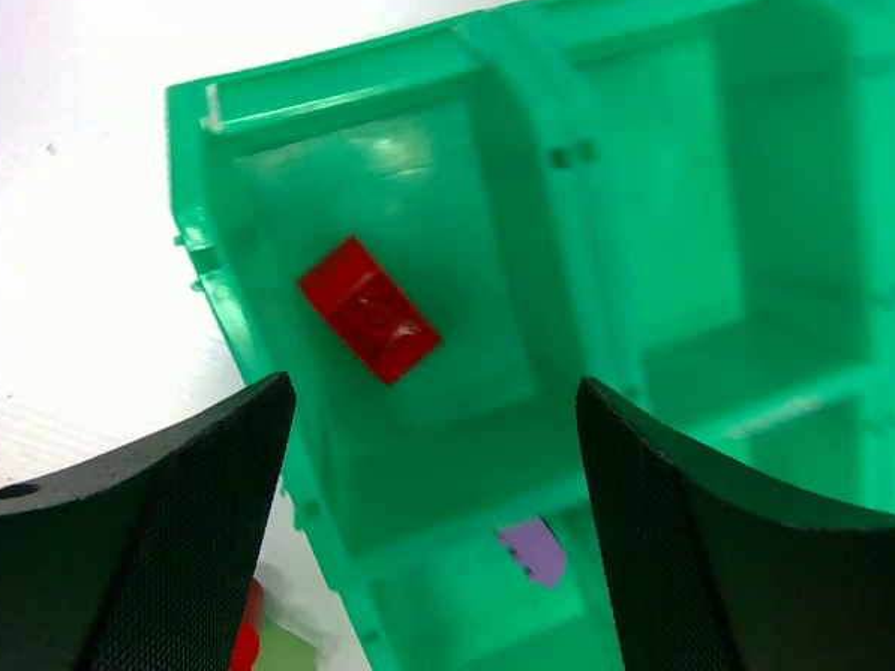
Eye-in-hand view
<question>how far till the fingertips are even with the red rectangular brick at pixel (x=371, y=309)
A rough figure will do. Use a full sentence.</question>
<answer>In the pointing direction, the distance still to close between the jaws and the red rectangular brick at pixel (x=371, y=309) is 0.07 m.</answer>
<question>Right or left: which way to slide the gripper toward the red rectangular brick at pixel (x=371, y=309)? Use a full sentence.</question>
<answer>In the photo, the red rectangular brick at pixel (x=371, y=309) is found to the left of the gripper.</answer>
